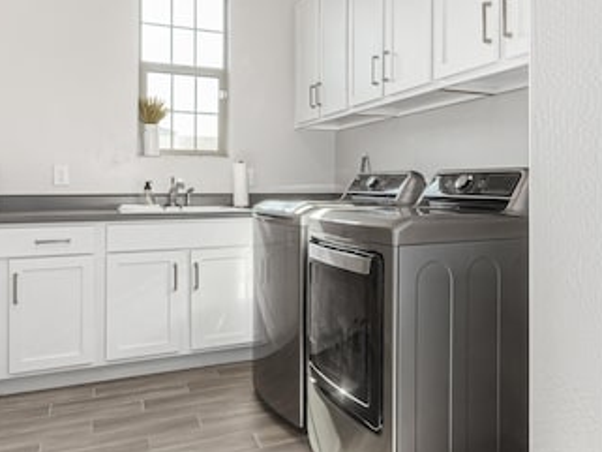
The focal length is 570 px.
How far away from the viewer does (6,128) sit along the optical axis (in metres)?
3.57

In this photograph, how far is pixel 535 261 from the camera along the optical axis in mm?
1344

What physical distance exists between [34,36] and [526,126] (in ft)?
9.61

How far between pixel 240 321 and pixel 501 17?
2.39 m

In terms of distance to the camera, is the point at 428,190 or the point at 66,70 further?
the point at 66,70

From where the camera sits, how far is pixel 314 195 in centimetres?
422

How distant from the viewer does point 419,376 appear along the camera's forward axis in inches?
68.7

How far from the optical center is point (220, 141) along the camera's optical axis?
13.4 ft

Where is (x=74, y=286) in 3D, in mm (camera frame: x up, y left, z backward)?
(-304, 1166, -3240)

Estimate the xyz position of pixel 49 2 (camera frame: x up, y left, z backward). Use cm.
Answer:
(135, 148, -360)

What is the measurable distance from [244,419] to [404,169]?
5.06ft

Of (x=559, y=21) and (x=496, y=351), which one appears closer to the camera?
(x=559, y=21)

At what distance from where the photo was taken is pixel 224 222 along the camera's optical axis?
11.5 feet

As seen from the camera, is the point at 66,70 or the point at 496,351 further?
the point at 66,70

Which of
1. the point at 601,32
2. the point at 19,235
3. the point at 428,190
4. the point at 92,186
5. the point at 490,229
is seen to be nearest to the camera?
the point at 601,32

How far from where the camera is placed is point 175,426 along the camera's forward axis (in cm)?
273

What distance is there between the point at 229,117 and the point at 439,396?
2736 millimetres

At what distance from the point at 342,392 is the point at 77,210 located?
2163 millimetres

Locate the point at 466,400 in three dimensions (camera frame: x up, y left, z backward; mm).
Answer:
(-559, -537, -1815)

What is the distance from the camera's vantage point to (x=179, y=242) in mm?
3414

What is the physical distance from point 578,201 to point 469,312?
27.2 inches

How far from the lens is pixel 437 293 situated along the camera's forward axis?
5.76 ft

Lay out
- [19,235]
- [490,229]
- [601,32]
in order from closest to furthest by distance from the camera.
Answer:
[601,32], [490,229], [19,235]
